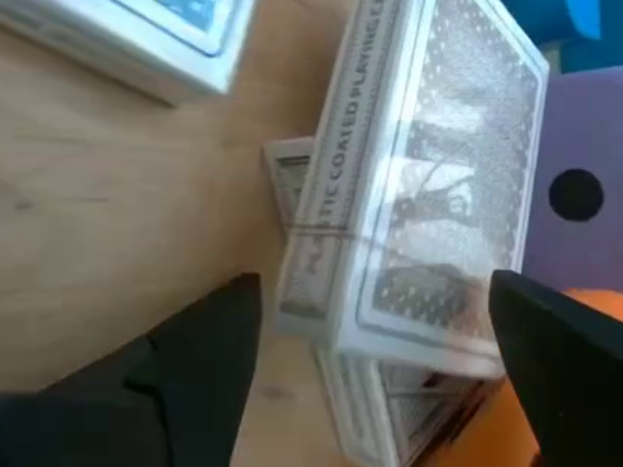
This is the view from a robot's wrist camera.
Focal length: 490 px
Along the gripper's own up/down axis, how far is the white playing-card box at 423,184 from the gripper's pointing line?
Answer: Up: 1.0 inches.
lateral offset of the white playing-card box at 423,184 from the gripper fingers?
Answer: Right: 0.3 inches.
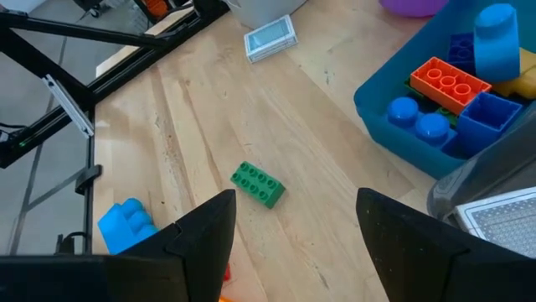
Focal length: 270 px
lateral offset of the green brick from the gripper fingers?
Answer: Left: 1.0 inches.
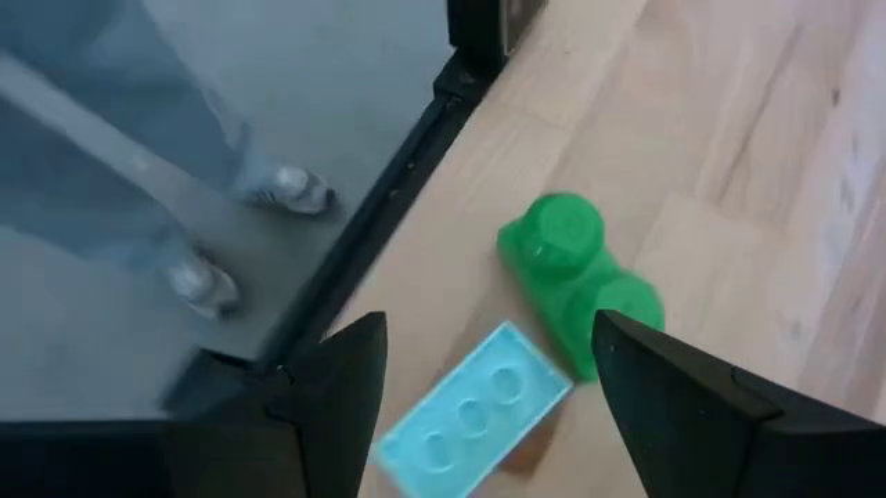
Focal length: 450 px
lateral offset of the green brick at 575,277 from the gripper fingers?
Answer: Right: 1.2 inches.
